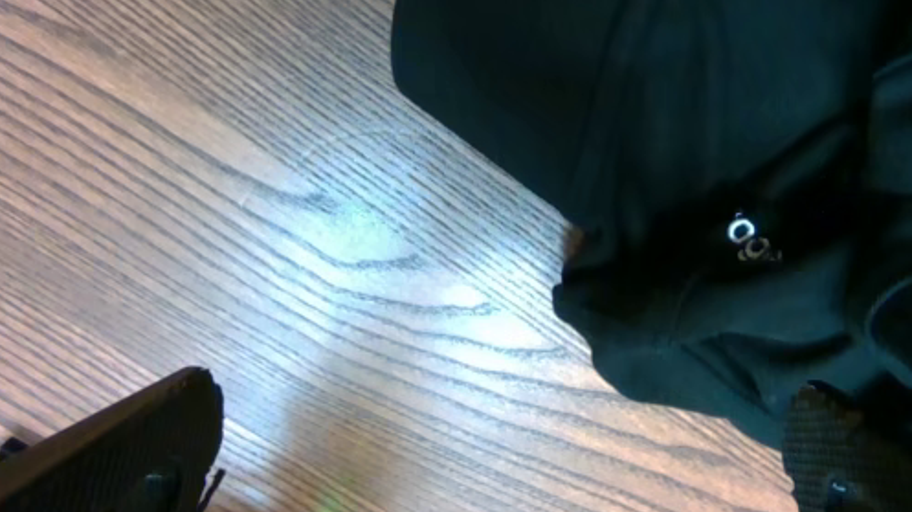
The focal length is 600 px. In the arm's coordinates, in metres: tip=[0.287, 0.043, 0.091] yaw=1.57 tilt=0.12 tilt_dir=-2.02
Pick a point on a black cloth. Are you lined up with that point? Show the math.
Black cloth: pixel (755, 52)
Spot straight below the gripper: (537, 181)
Gap right in the picture ≈ 0.057 m
Gap up in the picture ≈ 0.042 m
Picture right, in the arm's axes = (cos(yaw), sin(yaw)) = (cos(1.57), sin(1.57)) = (0.001, 1.000)
Picture up, in the arm's axes = (-sin(yaw), cos(yaw)) = (-1.000, 0.001)
Move = gap right × picture right + gap up × picture up = 0.057 × (0.001, 1.000) + 0.042 × (-1.000, 0.001) = (-0.042, 0.057) m
Goal = tip + move = (0.287, 0.043) + (-0.042, 0.057) = (0.245, 0.100) m
Length of the move = √((-0.042)² + 0.057²) = 0.071 m
Lined up (within 0.02 m)? 0.071 ≥ 0.02, so no
